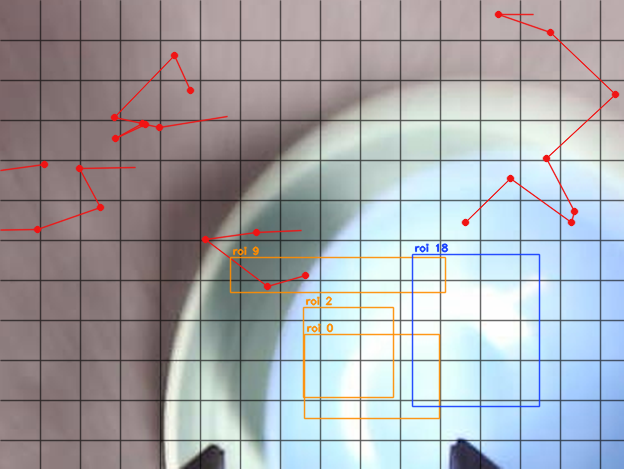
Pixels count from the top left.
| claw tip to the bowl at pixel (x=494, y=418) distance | 0.16 meters. |
